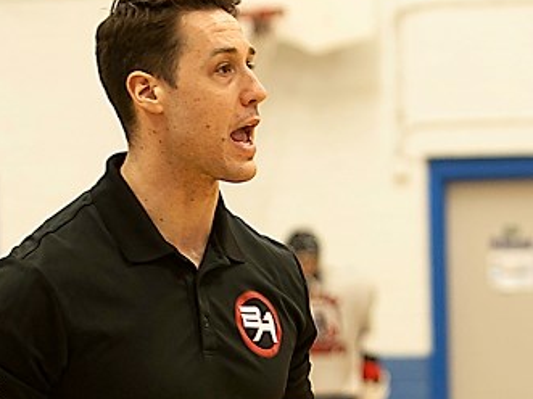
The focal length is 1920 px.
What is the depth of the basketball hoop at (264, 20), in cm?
1578.9
